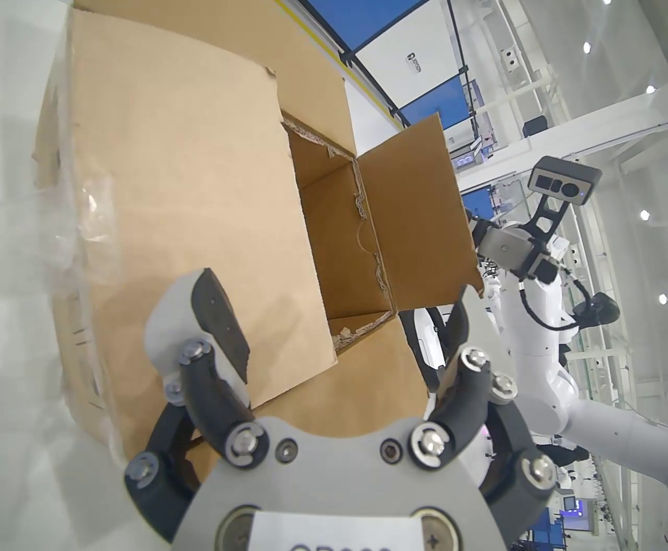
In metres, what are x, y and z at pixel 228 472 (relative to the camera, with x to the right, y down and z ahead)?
(-0.025, 0.045, 0.054)

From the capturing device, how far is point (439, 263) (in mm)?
316

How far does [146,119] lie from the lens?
5.06 inches

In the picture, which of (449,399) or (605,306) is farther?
(605,306)

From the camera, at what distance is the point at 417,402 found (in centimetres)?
31.1

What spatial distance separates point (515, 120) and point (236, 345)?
685.1 cm

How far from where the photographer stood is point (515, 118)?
4.901m

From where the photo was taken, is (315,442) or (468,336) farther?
(468,336)

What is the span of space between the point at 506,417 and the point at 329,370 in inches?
5.98

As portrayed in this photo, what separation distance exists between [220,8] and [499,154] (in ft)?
20.368

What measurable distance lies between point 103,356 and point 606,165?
26.208 ft

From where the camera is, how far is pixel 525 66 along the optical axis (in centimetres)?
449.1

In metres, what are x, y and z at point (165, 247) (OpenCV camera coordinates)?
(-0.091, -0.015, 0.127)

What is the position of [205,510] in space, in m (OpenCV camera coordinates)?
(-0.028, 0.049, 0.049)

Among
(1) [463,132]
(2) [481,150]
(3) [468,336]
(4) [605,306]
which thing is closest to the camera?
(3) [468,336]

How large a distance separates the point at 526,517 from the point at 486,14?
22.799ft

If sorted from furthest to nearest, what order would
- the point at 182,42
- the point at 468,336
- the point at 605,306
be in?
1. the point at 605,306
2. the point at 182,42
3. the point at 468,336

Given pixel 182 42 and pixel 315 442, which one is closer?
pixel 315 442

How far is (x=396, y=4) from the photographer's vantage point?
201.1cm

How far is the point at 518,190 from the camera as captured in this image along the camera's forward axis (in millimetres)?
5898

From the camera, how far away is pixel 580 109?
14.142 feet

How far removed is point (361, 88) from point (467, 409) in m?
3.446

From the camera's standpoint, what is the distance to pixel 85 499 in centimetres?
16.2
